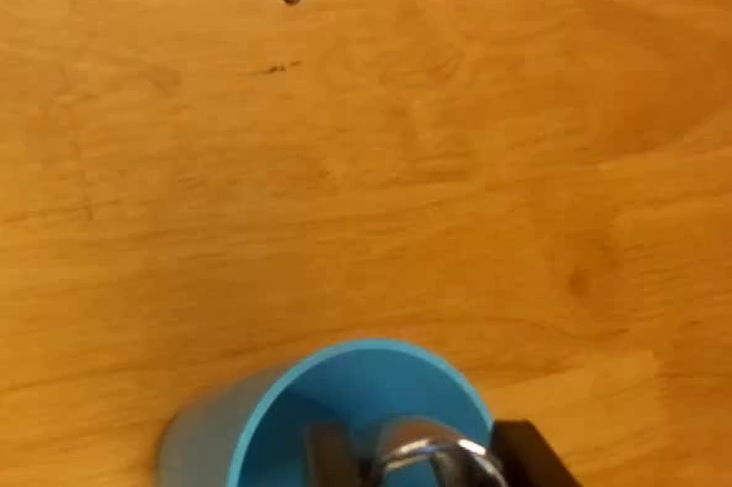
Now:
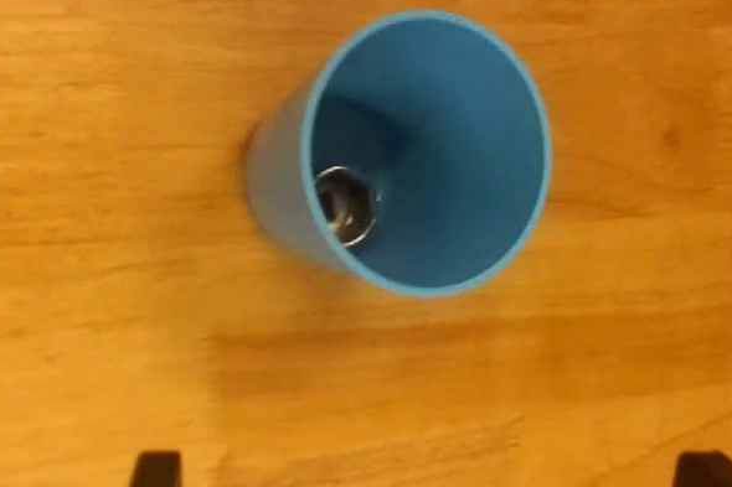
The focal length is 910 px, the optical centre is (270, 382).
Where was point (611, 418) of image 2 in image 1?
out of view
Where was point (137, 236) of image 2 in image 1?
out of view
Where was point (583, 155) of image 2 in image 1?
[487, 317]
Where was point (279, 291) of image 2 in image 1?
out of view
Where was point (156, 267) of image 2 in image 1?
out of view
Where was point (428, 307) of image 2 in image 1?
out of view
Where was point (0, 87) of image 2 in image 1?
out of view
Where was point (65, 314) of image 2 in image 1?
out of view
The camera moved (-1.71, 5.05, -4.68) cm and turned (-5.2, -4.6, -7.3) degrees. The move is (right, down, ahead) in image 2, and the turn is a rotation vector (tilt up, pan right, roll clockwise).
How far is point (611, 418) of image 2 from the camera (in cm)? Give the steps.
In image 1: out of view, so can't triangulate
Depth: about 39.2 cm
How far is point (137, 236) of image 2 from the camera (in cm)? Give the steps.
In image 1: out of view, so can't triangulate
Depth: about 31.2 cm
